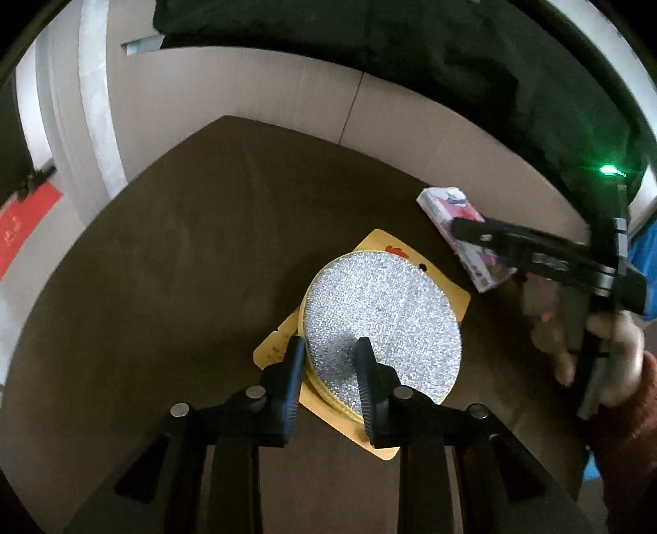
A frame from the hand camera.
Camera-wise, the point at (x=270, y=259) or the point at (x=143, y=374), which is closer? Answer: The point at (x=143, y=374)
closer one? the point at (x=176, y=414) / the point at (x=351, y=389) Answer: The point at (x=176, y=414)
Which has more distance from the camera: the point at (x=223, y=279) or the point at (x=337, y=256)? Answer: The point at (x=337, y=256)
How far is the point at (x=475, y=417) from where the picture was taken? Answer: 0.065 m
